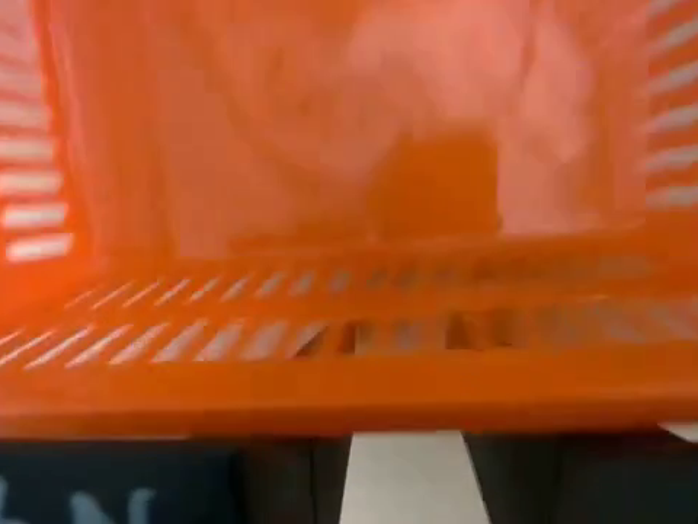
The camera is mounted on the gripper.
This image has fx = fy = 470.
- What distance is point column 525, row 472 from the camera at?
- Looking through the camera, point column 525, row 472 is about 2.7 inches away.
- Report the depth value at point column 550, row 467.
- The picture puts point column 550, row 467 at a depth of 2.5 inches.
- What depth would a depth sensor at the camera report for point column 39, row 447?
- Along the camera's viewing axis, point column 39, row 447 is 1.4 inches out.
